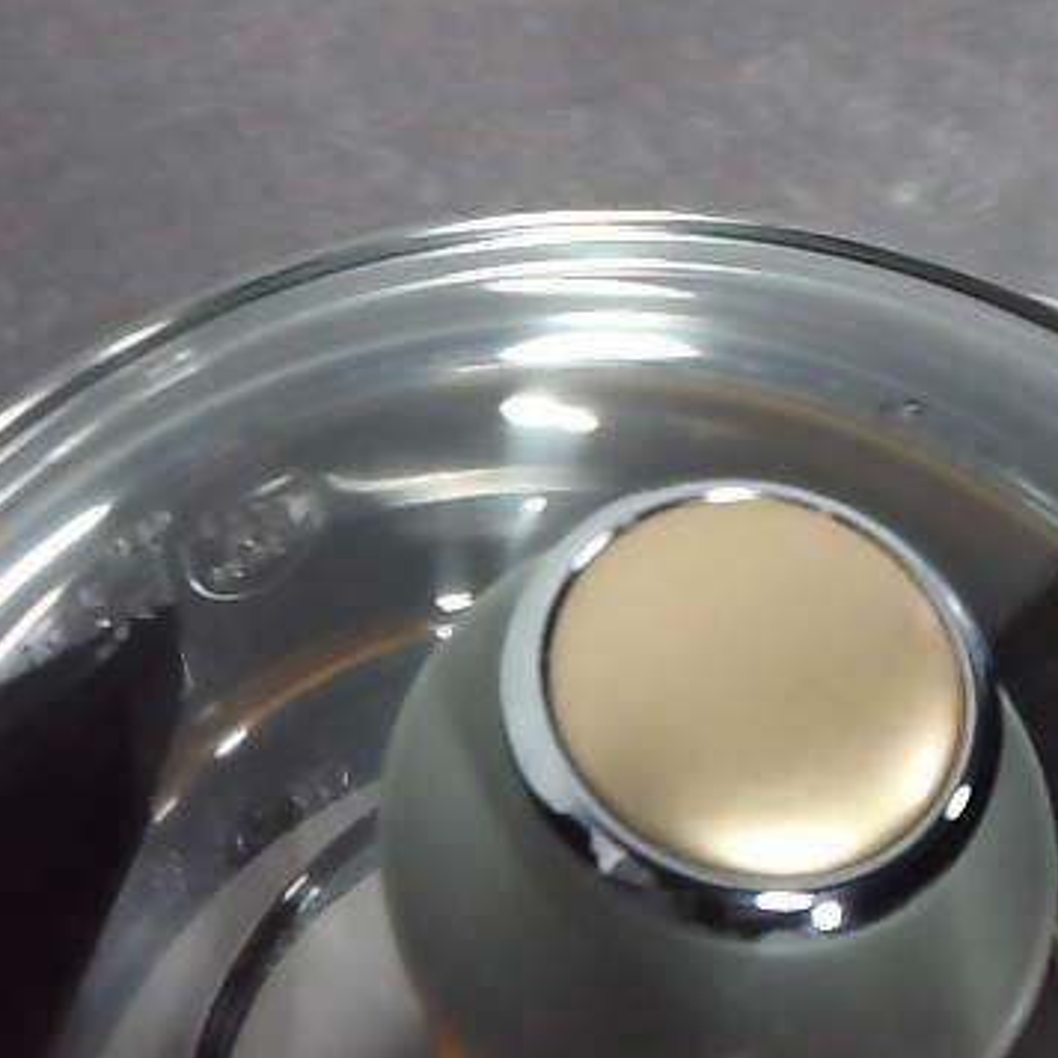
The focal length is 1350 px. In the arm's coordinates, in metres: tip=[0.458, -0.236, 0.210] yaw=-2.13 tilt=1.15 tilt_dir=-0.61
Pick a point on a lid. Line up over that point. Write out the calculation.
Lid: at (310, 459)
Where the gripper would land: (640, 642)
Offset right in the image ≈ -0.049 m
Offset up in the image ≈ 0.071 m
Image right, in the arm's axes = (cos(yaw), sin(yaw)) = (cos(-2.13), sin(-2.13)) = (-0.531, -0.848)
Image up, in the arm's axes = (-sin(yaw), cos(yaw)) = (0.848, -0.531)
Move = offset right × image right + offset up × image up = -0.049 × (-0.531, -0.848) + 0.071 × (0.848, -0.531) = (0.086, 0.004) m
Goal = tip + move = (0.458, -0.236) + (0.086, 0.004) = (0.544, -0.232) m
Distance to move = √(0.086² + 0.004²) = 0.086 m
Lined up already (within 0.02 m)? 0.086 ≥ 0.02, so no
